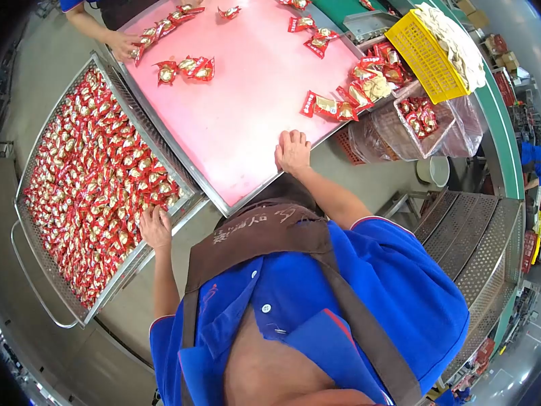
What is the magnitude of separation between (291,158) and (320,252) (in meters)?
0.427

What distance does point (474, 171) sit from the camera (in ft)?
5.282

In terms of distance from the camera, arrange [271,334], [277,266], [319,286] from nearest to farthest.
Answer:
[271,334]
[319,286]
[277,266]

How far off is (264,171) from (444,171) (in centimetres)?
187.1

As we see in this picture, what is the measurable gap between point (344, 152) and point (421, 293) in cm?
144.1

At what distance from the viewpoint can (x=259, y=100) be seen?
0.646 metres

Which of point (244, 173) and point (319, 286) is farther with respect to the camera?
point (244, 173)

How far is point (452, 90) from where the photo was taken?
1.853 ft

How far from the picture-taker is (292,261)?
0.218 meters

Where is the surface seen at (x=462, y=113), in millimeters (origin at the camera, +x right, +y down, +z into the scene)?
(1305, -634, 858)

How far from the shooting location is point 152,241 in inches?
21.02

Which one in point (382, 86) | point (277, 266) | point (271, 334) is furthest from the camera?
point (382, 86)

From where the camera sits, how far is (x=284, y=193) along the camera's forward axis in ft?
2.165

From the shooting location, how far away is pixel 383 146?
0.992m

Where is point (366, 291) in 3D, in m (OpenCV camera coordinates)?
(0.086, 0.080, 0.160)

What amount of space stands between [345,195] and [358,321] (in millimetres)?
268

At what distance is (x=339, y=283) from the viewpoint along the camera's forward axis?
0.175m

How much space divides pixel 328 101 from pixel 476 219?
38.54 inches

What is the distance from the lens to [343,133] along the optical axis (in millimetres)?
1296

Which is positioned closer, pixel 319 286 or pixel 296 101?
pixel 319 286

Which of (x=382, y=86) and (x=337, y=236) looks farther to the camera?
(x=382, y=86)

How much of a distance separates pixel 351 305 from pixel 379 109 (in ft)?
3.178

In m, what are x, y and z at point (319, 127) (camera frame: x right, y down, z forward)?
(0.166, -0.263, 0.672)
